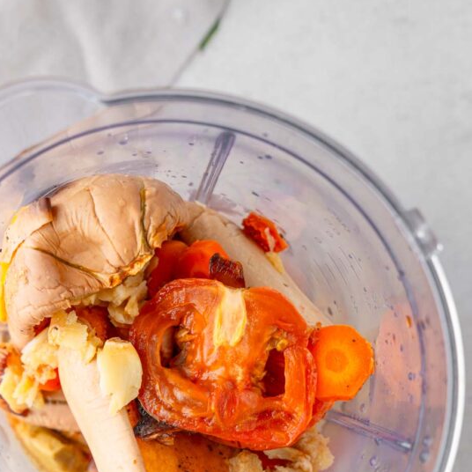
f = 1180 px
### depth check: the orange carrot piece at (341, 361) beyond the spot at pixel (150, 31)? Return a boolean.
False

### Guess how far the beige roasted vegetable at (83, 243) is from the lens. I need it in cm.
34.4

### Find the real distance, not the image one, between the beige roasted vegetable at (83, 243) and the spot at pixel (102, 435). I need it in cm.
6.0

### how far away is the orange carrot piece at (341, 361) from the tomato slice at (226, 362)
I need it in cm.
3.6

